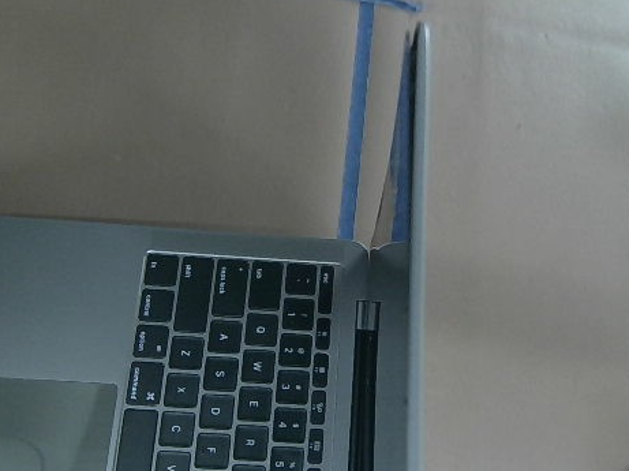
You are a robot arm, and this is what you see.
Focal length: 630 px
does the spot at column 98, row 332 sit further than 20 centimeters away from the lens
=> yep
How far does the camera sit from the spot at column 512, row 335 in cm? Roughly is fine. Use a full sentence.
=> Seen from the camera, the spot at column 512, row 335 lies at a depth of 38 centimeters.
What's the spatial distance between the spot at column 363, row 242 and the spot at column 625, row 322 in cm? Roughly is fine. Use a full sentence.
=> distance from the spot at column 363, row 242 to the spot at column 625, row 322 is roughly 18 centimeters
I need to know: is the spot at column 625, row 322 over 50 centimeters from the camera?
=> nope
So is the spot at column 363, row 242 further from the camera than 70 centimeters, would you say?
=> nope
Straight-line distance, the spot at column 336, row 93 to the spot at column 137, row 243 in cm? Roughly is fine. Use a full sentence.
=> Going straight from the spot at column 336, row 93 to the spot at column 137, row 243 covers 15 centimeters.
Less than 20 centimeters from the camera: is that where the spot at column 317, row 77 is?
=> nope
Measure the straight-line distance from the spot at column 512, row 335 to the spot at column 98, row 332. (Unit: cm) Roughly is fine. Use a full sentence.
=> As the crow flies, the spot at column 512, row 335 to the spot at column 98, row 332 is 24 centimeters.
